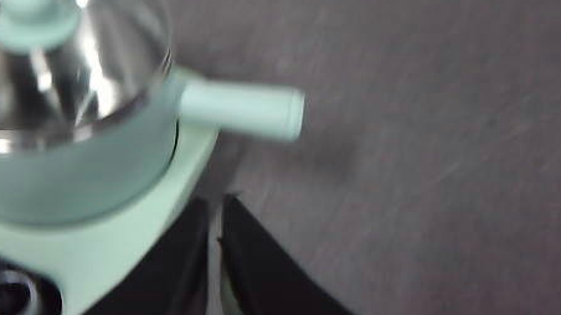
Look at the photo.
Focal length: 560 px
claw tip to the lid distance = 25.1 centimetres
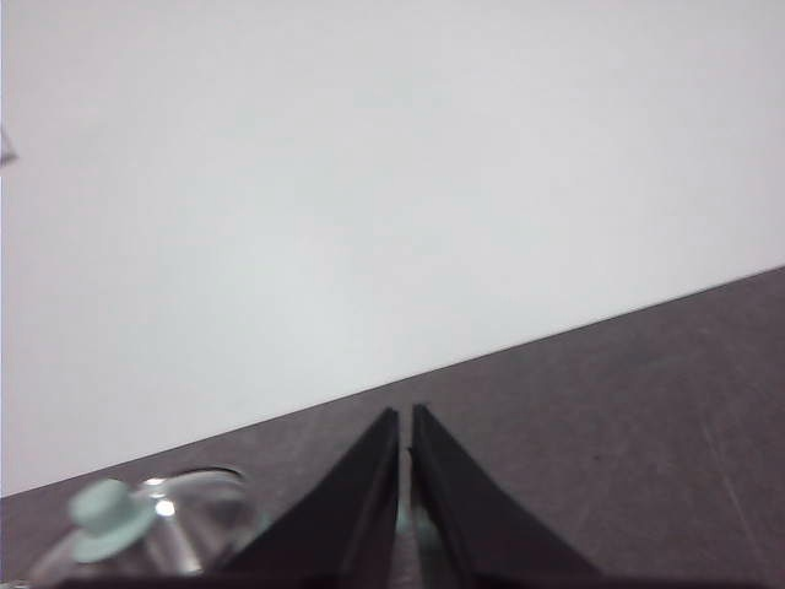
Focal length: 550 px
claw tip to the lid @ <178, 524> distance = 30.7 centimetres
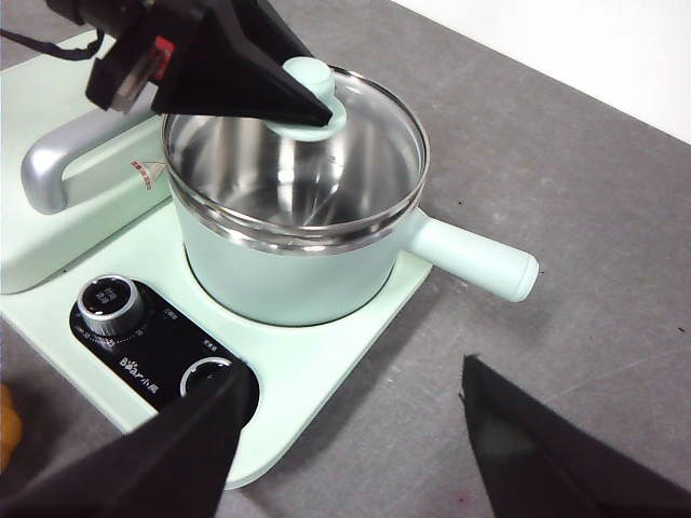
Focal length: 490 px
claw tip to the yellow pumpkin distance = 26.9 centimetres
